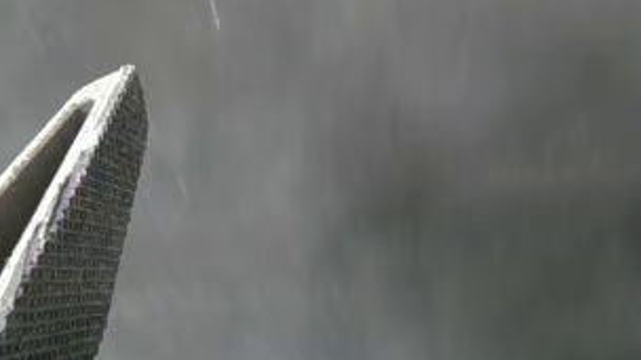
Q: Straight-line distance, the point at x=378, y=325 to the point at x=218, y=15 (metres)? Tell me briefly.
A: Best guess: 0.135 meters.
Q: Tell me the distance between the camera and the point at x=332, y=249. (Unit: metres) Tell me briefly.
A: 0.230 meters or so.
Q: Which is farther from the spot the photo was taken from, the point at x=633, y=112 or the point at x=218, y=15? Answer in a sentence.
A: I think the point at x=218, y=15.
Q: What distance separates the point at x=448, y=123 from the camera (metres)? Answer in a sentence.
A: It's about 0.238 meters away.
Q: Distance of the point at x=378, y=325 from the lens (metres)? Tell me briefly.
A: Approximately 0.220 meters.
